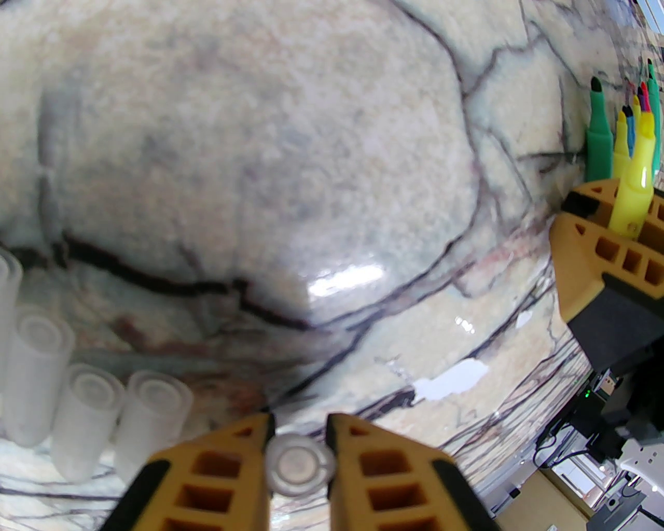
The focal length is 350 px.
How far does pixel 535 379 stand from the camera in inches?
7.35

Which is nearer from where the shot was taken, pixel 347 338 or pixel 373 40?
pixel 373 40

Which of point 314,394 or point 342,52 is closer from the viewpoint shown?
point 342,52

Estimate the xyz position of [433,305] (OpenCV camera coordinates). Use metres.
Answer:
(0.041, 0.015, 0.101)

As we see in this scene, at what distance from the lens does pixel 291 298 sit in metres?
0.079

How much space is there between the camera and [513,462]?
317 mm

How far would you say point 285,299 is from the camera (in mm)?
79

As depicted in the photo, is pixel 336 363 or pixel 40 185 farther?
pixel 336 363

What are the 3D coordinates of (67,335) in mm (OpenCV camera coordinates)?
(-51, 18, 61)

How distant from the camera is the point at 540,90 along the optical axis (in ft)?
0.283

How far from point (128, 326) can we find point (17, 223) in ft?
0.109

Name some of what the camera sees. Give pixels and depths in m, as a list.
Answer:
- marble table [259, 181]: 0.066 m
- translucent pen cap [300, 465]: 0.063 m

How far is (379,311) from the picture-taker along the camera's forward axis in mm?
92

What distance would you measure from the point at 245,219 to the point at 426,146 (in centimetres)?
4.7

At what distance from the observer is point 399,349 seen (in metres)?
0.102

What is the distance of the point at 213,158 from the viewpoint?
0.199 feet

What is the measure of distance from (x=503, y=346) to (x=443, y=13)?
0.139 m

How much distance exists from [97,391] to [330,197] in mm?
72
